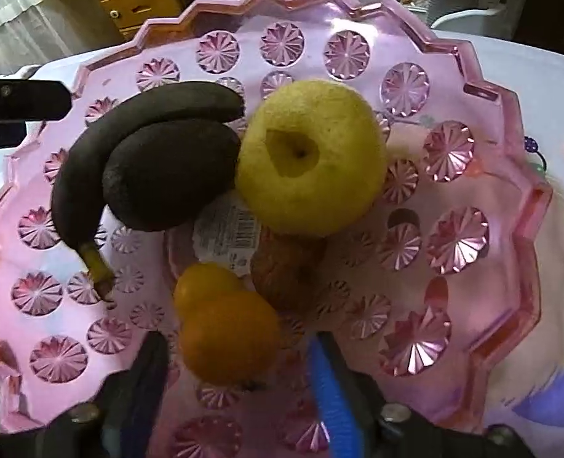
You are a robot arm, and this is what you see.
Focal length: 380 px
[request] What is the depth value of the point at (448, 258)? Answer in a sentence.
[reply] That's 13.4 cm.
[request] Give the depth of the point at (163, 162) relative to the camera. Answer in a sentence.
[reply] That's 17.7 cm.
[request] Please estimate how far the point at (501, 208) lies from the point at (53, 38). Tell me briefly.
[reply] Just about 158.0 cm.
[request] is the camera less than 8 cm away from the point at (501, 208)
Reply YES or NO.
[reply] NO.
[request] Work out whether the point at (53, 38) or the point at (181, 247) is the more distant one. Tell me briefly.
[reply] The point at (53, 38), I'd say.
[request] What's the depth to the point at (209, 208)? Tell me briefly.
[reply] Around 21.1 cm.
